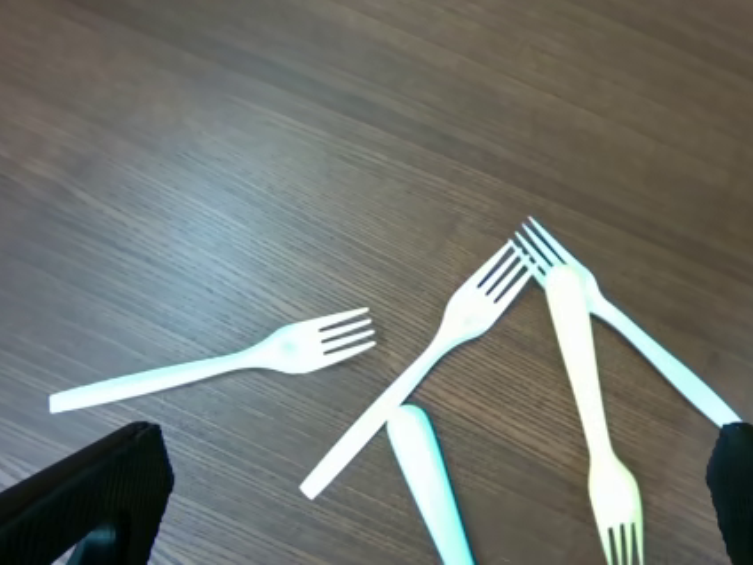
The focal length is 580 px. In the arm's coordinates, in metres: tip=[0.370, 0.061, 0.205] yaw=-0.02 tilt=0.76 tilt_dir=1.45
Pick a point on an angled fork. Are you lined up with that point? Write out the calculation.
Angled fork: at (304, 349)
Spot straight below the gripper: (403, 430)
Error right in the picture ≈ -0.054 m
Error up in the picture ≈ 0.041 m
Picture right, in the arm's axes = (cos(yaw), sin(yaw)) = (cos(-0.02), sin(-0.02)) = (1.000, -0.020)
Picture up, in the arm's axes = (-sin(yaw), cos(yaw)) = (0.020, 1.000)
Move = error right × picture right + error up × picture up = -0.054 × (1.000, -0.020) + 0.041 × (0.020, 1.000) = (-0.053, 0.042) m
Target = tip + move = (0.370, 0.061) + (-0.053, 0.042) = (0.317, 0.103) m
Distance to move = √((-0.053)² + 0.042²) = 0.068 m
Lined up (within 0.02 m)? 0.068 ≥ 0.02, so no
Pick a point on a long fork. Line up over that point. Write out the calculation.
Long fork: at (489, 290)
Spot straight below the gripper: (403, 430)
Error right in the picture ≈ 0.046 m
Error up in the picture ≈ 0.076 m
Picture right, in the arm's axes = (cos(yaw), sin(yaw)) = (cos(-0.02), sin(-0.02)) = (1.000, -0.020)
Picture up, in the arm's axes = (-sin(yaw), cos(yaw)) = (0.020, 1.000)
Move = error right × picture right + error up × picture up = 0.046 × (1.000, -0.020) + 0.076 × (0.020, 1.000) = (0.048, 0.075) m
Target = tip + move = (0.370, 0.061) + (0.048, 0.075) = (0.418, 0.136) m
Distance to move = √(0.048² + 0.075²) = 0.089 m
Already lined up (within 0.02 m)? 0.089 ≥ 0.02, so no
